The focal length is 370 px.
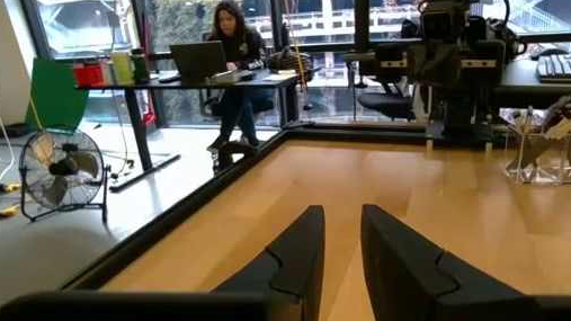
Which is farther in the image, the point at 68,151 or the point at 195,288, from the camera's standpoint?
the point at 68,151

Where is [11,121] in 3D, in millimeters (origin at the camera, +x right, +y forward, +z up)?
(-3297, 4608, 478)

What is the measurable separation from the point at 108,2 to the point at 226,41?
6.083ft

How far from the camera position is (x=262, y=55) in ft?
10.007

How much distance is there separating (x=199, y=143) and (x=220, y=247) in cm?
376.7

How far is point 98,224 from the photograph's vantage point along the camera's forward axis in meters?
2.557

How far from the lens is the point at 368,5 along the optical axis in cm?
112.2

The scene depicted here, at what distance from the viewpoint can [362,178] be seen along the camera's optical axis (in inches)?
24.05

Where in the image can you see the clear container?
(533, 161)

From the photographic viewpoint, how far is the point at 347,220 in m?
0.486

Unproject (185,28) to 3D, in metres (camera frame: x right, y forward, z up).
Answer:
(-1.021, 3.809, 1.354)

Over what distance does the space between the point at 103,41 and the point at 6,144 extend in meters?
1.709

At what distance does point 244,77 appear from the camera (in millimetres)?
2436

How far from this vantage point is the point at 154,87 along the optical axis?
2.578m

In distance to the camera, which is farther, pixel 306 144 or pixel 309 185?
pixel 306 144

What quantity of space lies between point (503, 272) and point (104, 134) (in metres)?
4.470

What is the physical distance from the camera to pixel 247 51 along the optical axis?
306.2 cm

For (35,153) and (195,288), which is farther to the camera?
(35,153)
